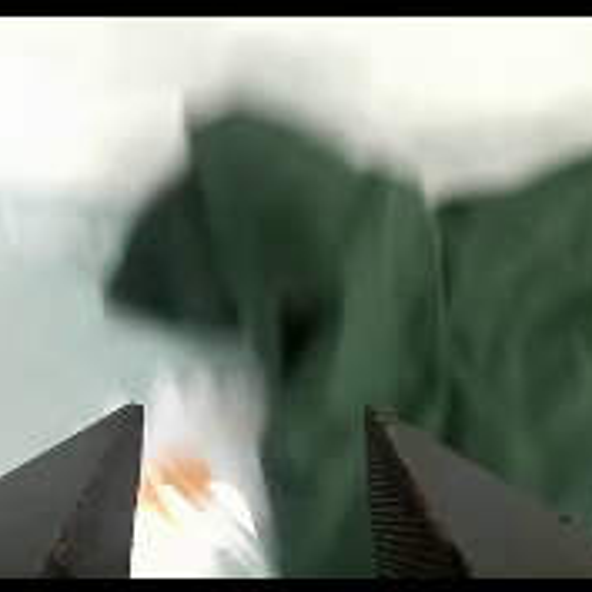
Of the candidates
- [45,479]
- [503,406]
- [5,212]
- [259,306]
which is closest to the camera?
[45,479]

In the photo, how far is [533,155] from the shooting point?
41.8 cm

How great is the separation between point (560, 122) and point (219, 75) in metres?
0.204

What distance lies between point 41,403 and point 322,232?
13.8 cm

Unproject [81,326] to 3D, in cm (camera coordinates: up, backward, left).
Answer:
(-1.1, -29.9, 8.0)

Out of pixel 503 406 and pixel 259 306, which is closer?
pixel 259 306

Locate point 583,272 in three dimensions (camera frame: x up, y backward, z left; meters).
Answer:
(0.014, -0.474, -0.167)

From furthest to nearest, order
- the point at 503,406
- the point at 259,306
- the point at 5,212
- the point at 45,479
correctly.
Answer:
the point at 503,406 → the point at 259,306 → the point at 5,212 → the point at 45,479

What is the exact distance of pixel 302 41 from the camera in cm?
32.1

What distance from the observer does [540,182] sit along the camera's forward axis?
0.428 m

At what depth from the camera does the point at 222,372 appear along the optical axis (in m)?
0.346

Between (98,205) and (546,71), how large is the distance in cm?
24.0

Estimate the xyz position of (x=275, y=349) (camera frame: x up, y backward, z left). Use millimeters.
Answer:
(-24, -359, 9)

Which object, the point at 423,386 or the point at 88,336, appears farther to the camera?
the point at 423,386

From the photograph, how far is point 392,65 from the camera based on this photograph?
35.0cm

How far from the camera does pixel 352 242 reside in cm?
36.5

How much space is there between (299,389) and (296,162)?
10.7 centimetres

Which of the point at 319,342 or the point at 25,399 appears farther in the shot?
the point at 319,342

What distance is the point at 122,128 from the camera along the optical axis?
288 millimetres

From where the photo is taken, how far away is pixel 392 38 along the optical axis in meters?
0.345

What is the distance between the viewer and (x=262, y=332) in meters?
0.351

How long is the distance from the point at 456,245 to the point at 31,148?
0.719ft

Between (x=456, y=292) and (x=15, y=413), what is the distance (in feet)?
0.750
